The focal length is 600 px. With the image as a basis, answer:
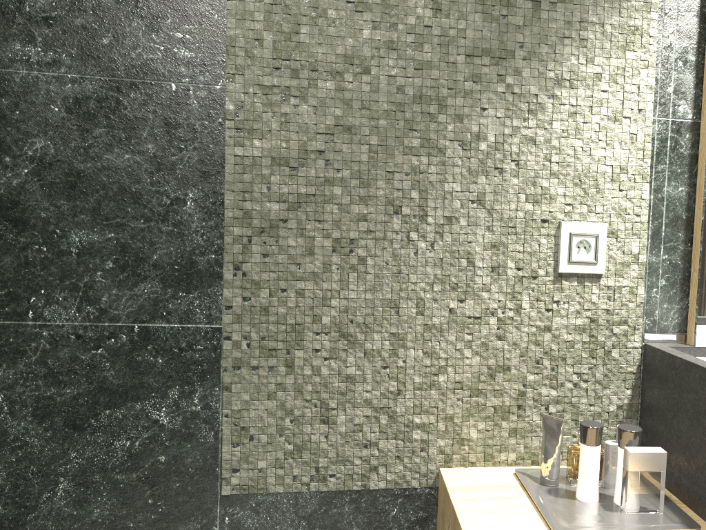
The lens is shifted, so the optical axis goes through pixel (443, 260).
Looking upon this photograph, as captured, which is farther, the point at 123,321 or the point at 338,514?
the point at 338,514

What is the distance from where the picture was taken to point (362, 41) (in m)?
1.41

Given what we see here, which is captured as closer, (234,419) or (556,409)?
(234,419)

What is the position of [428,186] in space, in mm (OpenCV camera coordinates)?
(-36, -179, 1460)

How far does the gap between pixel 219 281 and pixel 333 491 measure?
576 mm

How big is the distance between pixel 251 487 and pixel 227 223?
63 cm

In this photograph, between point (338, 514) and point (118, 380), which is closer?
point (118, 380)

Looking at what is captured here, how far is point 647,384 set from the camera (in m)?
1.54

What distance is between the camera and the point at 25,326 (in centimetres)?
134

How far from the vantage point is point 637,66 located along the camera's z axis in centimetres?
152

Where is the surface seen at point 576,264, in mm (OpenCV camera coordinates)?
(334, 10, 1515)

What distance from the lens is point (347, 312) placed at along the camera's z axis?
1.45 m

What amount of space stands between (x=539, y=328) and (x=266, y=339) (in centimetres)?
67

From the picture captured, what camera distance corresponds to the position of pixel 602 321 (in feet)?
5.06

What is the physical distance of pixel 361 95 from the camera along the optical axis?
4.66ft

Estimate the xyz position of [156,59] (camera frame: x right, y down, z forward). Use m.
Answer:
(-0.64, -0.45, 1.35)

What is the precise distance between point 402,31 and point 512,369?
865 mm

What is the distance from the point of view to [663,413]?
1461 millimetres

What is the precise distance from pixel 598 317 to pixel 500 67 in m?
0.67

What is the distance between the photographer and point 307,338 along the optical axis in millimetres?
1434

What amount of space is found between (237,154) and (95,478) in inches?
31.9
